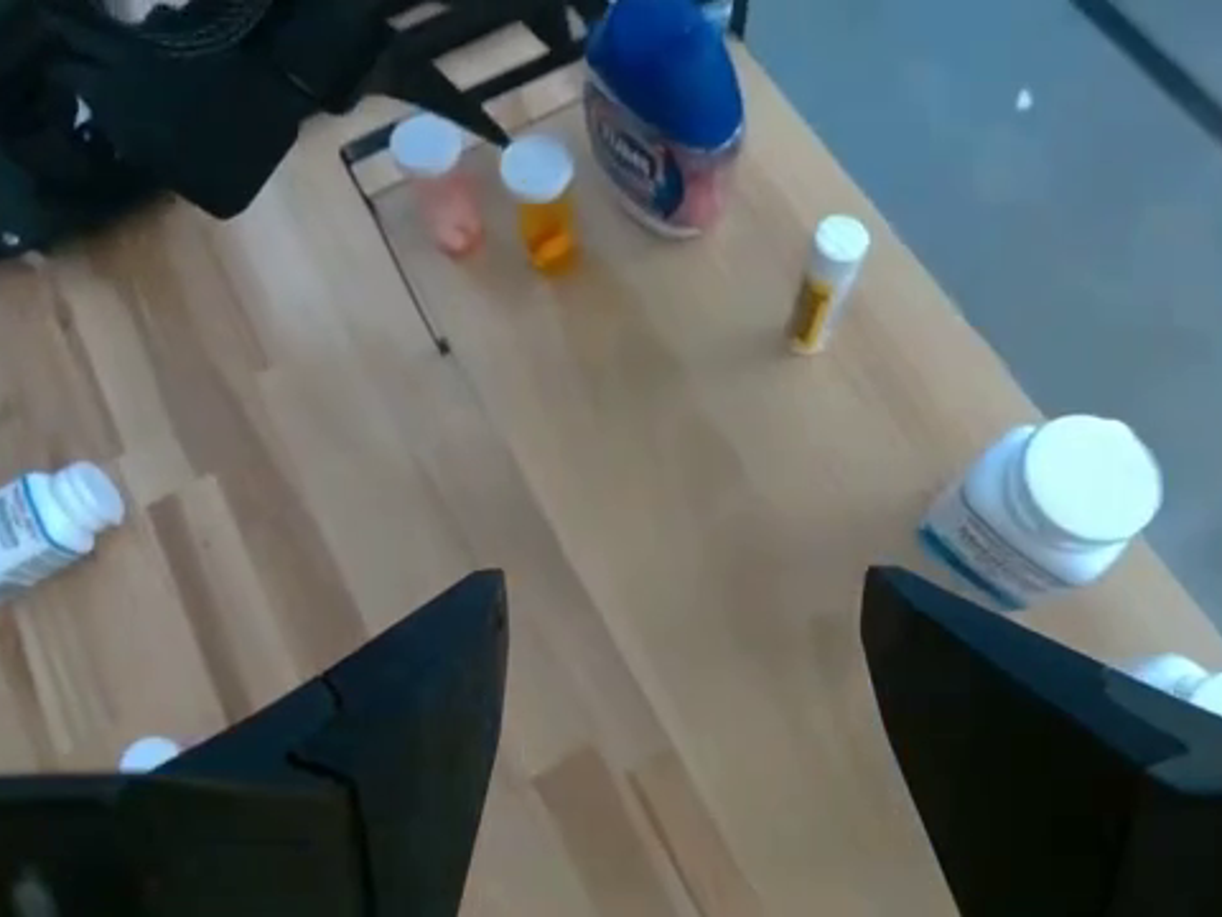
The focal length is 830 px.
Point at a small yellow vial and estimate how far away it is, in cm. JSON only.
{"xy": [538, 164], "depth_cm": 31.3}
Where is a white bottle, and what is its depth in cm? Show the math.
Position in the image: (1029, 526)
Edges: (989, 448), (1108, 567)
Span in the image = √((1108 - 989)² + (567 - 448)²) = 168 px
Actual span ≈ 4.9 cm
Distance from the camera = focal length × actual span / span in the image = 830 × 4.9 / 168 = 24.2 cm
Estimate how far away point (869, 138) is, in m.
1.601
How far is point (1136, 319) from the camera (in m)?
1.443
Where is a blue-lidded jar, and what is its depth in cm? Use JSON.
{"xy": [663, 80], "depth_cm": 28.8}
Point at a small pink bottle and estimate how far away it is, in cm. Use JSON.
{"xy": [426, 141], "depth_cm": 31.5}
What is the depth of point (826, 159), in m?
0.379
